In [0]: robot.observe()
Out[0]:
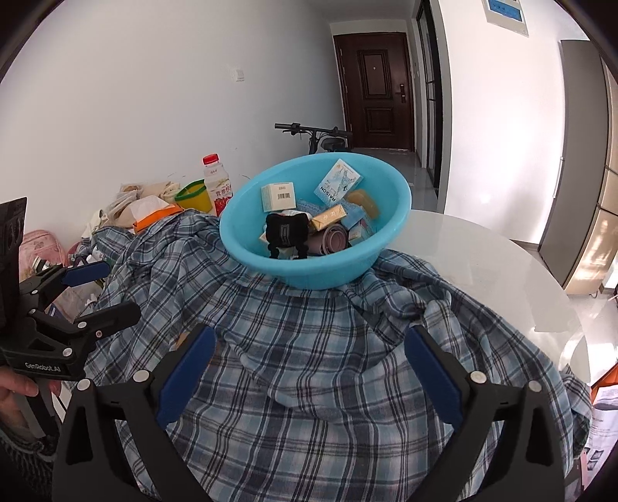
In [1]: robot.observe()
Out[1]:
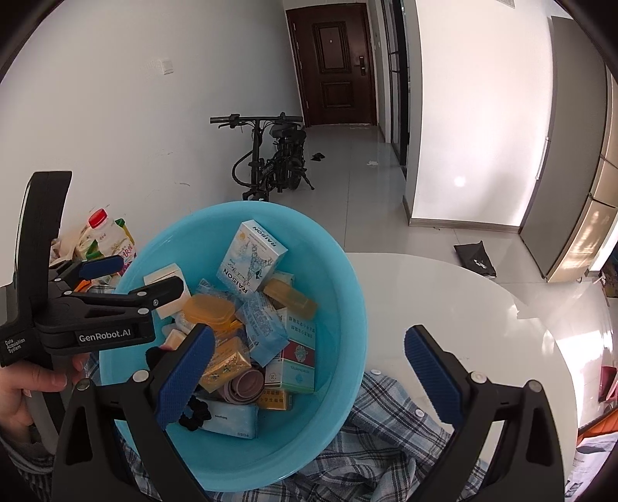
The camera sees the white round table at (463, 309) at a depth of 0.30 m.
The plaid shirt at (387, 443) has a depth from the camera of 0.18 m.
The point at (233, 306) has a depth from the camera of 0.26 m.
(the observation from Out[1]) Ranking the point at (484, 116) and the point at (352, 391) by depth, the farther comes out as the point at (484, 116).
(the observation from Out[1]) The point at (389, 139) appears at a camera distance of 2.73 m.
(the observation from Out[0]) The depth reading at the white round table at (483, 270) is 0.35 m.
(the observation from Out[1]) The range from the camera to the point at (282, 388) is 0.20 m.
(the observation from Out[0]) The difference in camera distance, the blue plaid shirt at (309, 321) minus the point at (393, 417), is 0.13 m.
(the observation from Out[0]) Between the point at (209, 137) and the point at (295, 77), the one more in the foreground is the point at (209, 137).
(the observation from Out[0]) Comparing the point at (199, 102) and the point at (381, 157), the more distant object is the point at (381, 157).
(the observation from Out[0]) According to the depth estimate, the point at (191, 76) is 0.79 m from the camera.
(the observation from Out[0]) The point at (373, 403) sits 0.22 m from the camera.
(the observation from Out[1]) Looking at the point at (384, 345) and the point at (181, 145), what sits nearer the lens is the point at (384, 345).
